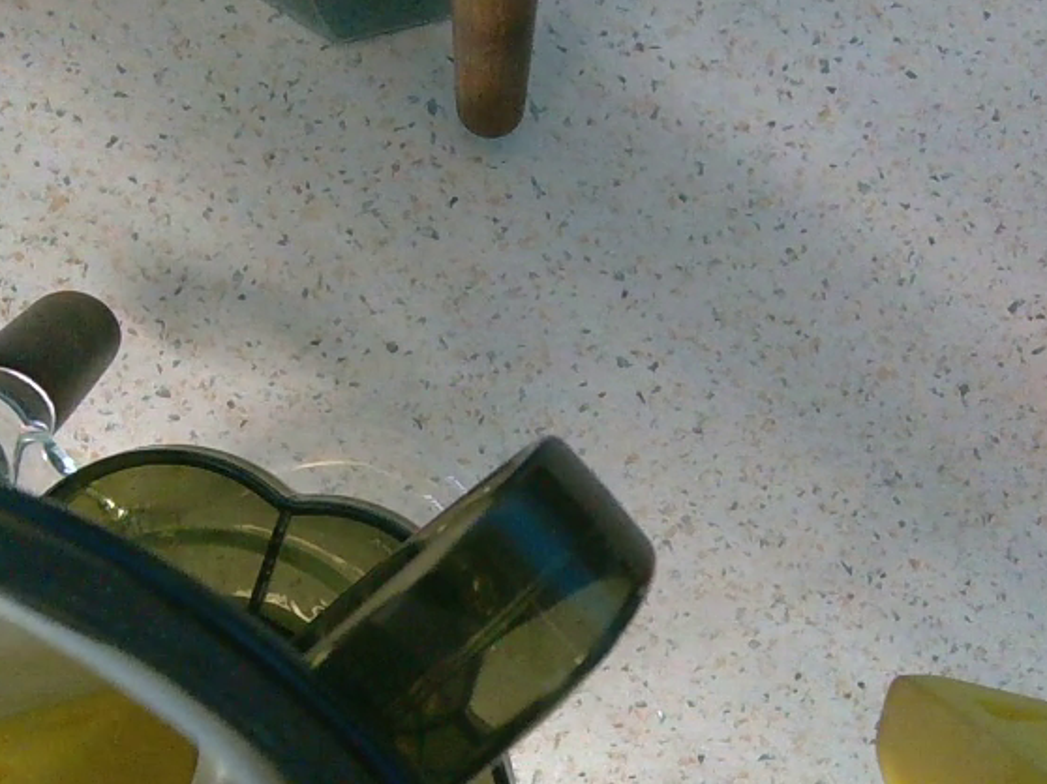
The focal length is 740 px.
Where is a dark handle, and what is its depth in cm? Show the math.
Location: (62, 342)
Endpoints: (11, 320), (85, 395)
Size in the image = √((85 − 11)² + (395 − 320)²) = 105 px
Actual size ≈ 2.1 cm
Depth = focal length × actual size ÷ size in the image = 740 × 2.1 ÷ 105 = 14.8 cm
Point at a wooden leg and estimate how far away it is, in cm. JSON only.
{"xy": [492, 14], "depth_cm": 15.7}
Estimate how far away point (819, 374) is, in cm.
23.1
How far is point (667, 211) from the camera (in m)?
0.228
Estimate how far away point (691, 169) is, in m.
0.228
